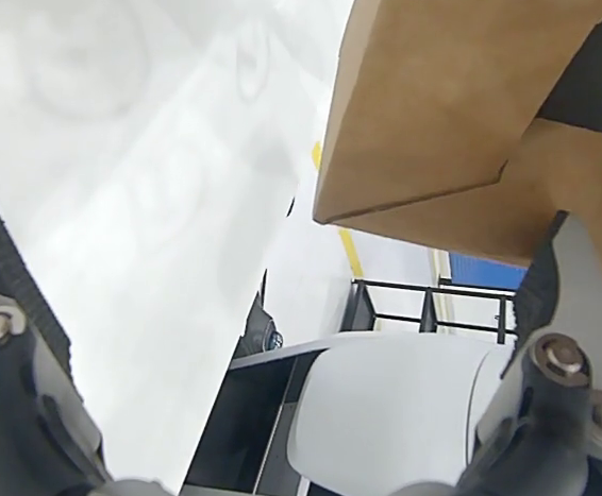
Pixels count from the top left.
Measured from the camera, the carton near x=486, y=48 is 8.6 centimeters away.
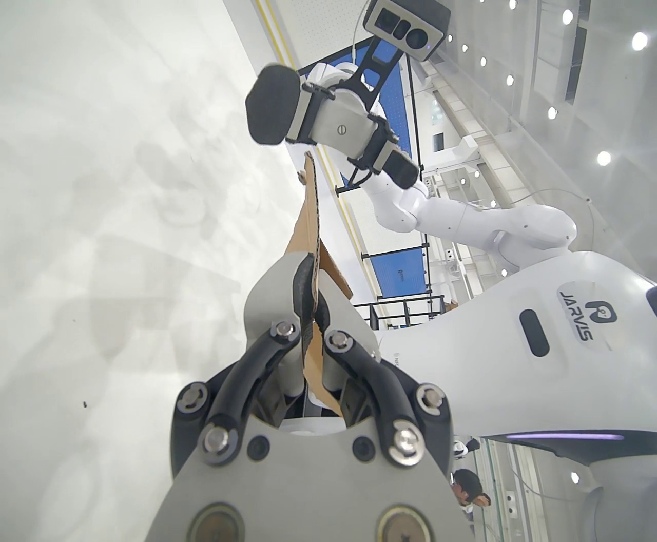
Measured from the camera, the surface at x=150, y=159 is 26.0 centimeters away.
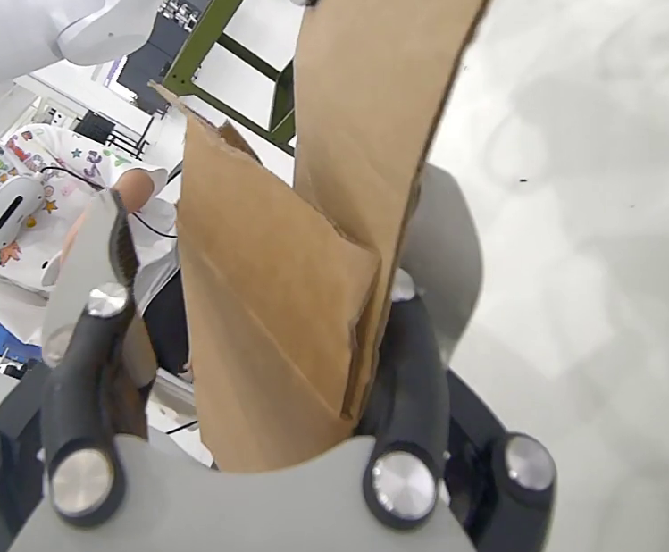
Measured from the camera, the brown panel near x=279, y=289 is 10.0 centimeters away.
